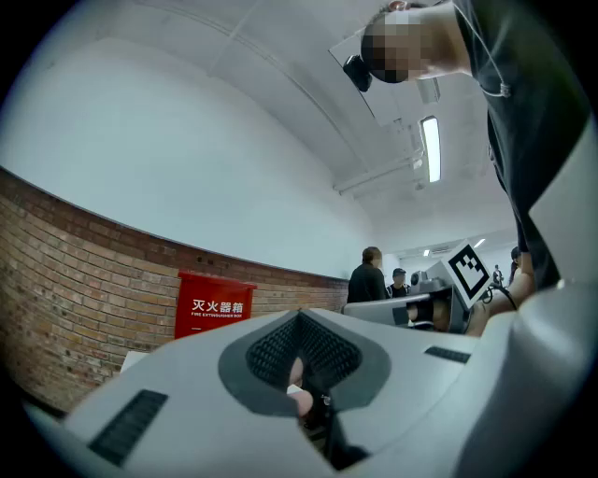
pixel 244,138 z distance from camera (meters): 1.03
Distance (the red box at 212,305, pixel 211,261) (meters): 0.44
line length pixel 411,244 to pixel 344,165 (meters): 2.35
